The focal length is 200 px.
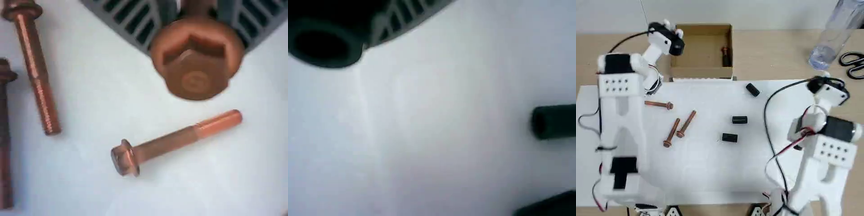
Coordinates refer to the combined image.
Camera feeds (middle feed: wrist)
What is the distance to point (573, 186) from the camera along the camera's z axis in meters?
0.243

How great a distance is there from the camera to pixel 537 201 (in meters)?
0.252

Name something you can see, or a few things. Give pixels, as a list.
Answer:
- black sleeve [321, 45]
